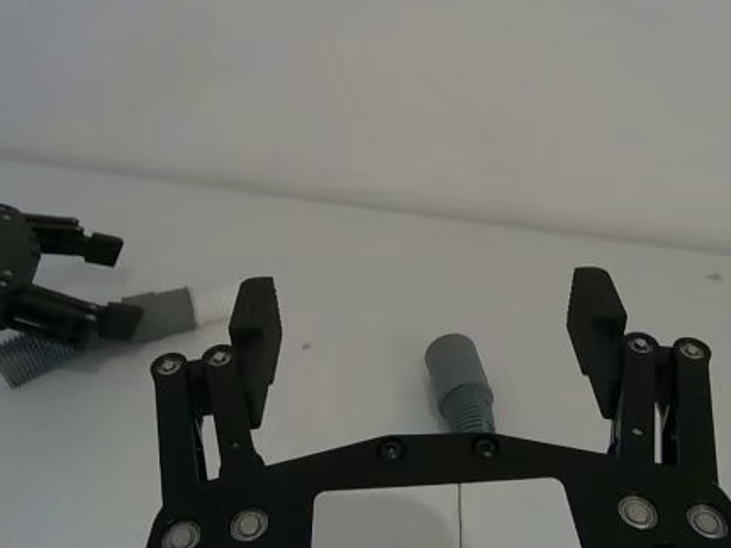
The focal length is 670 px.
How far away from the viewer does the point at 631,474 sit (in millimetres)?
115

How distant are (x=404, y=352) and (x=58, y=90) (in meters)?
0.329

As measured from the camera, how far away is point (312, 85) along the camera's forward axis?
0.448 metres

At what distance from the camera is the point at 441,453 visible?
12.1cm

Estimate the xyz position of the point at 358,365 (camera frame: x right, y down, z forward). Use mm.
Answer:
(-3, 49, 365)

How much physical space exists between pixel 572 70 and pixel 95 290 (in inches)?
12.67

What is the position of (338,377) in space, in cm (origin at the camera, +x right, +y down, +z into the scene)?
(-1.4, 5.4, 35.8)

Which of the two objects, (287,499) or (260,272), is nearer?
(287,499)

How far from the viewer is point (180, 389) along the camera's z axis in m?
0.144

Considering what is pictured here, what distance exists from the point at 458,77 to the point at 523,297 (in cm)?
14.7

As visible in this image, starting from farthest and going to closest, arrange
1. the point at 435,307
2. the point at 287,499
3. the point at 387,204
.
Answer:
the point at 387,204 → the point at 435,307 → the point at 287,499

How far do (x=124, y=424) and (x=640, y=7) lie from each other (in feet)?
1.181

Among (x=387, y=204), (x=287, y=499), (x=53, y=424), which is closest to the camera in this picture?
(x=287, y=499)

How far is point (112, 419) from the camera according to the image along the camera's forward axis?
335 mm

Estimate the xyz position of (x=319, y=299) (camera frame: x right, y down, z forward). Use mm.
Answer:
(-27, 15, 408)

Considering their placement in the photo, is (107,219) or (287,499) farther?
(107,219)

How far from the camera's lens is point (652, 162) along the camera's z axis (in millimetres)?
427

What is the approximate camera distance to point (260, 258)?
0.438 metres

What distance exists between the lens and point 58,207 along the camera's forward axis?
1.576ft

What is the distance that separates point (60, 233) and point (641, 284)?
0.350m

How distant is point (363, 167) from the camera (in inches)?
18.81

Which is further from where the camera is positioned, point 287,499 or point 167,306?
point 167,306

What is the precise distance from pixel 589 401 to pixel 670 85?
0.201m
